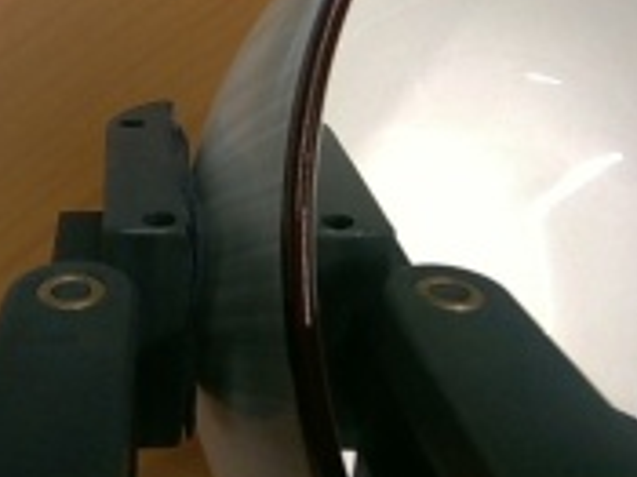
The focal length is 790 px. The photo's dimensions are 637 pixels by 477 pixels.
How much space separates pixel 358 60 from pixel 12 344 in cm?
9.8

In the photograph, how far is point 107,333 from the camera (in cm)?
6.7

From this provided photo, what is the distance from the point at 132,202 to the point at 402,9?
7.5 cm

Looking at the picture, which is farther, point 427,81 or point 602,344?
point 602,344

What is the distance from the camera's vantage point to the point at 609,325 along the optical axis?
0.594 ft

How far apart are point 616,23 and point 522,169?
33 millimetres

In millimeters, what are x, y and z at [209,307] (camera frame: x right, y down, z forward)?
(-13, 8, 90)

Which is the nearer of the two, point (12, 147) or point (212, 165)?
point (212, 165)

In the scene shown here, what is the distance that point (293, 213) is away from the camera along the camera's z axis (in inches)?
3.08

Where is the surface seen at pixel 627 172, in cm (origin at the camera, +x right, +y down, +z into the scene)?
(6.0, -1.3, 17.4)

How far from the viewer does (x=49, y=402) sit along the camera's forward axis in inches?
2.32

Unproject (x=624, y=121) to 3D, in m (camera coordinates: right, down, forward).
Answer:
(0.058, -0.023, 0.169)

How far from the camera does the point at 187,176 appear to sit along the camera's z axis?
3.69 inches

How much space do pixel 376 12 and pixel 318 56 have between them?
0.062 m

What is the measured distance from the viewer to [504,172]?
0.171 metres

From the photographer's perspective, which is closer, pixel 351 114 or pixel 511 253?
pixel 351 114

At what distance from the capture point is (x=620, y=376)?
182mm

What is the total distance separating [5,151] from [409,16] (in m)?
0.086

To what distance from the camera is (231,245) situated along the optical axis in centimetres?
8.7

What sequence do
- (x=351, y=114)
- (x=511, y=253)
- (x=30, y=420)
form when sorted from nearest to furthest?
(x=30, y=420) → (x=351, y=114) → (x=511, y=253)

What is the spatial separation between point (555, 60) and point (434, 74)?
0.023 meters

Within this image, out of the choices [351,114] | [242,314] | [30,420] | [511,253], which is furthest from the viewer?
[511,253]

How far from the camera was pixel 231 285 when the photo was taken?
0.282 feet
